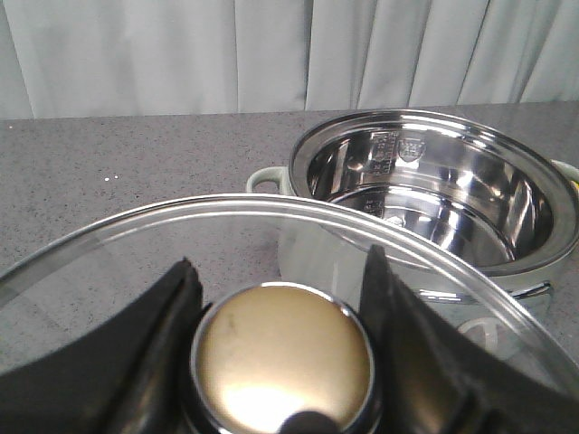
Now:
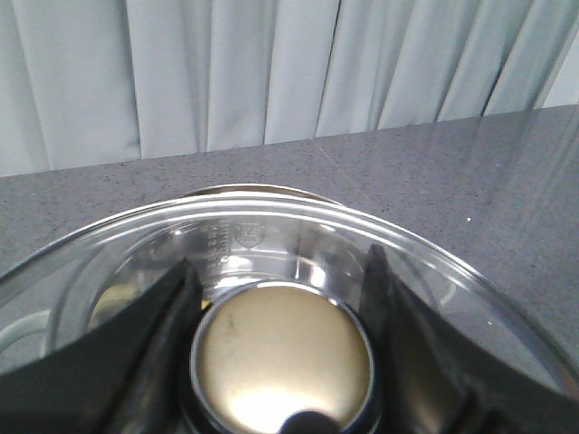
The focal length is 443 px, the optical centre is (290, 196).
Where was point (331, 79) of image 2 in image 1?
[479, 49]
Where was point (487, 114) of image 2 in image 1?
out of view
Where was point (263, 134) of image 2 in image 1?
[408, 97]
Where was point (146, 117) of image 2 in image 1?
[315, 73]
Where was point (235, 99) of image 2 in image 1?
[389, 63]
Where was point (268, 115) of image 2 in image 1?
[415, 80]
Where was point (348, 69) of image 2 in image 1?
[498, 40]
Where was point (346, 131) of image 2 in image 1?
[487, 102]
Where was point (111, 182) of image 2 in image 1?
[283, 124]
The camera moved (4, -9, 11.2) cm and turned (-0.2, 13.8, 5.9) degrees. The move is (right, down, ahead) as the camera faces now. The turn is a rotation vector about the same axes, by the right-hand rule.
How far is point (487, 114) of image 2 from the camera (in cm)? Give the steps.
Match in image 1: out of view, so can't triangulate
Estimated depth ≈ 90.5 cm
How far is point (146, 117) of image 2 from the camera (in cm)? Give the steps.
Match in image 1: (315, 73)
Lens distortion: small
Without the rotation = (315, 73) rotated by (0.2, -13.8, -5.9) degrees = (194, 73)
Disparity in x = 194 - 146 = 48 px
Pixels from centre = 194 - 290 = -96 px
Depth = (focal length · move right - pixels from centre · move ahead) / disparity = (443 · 4 - (-96) · 11.2) / 48 = (1772 - (-1075.2)) / 48 = 2847.2 / 48 = 59.3 cm
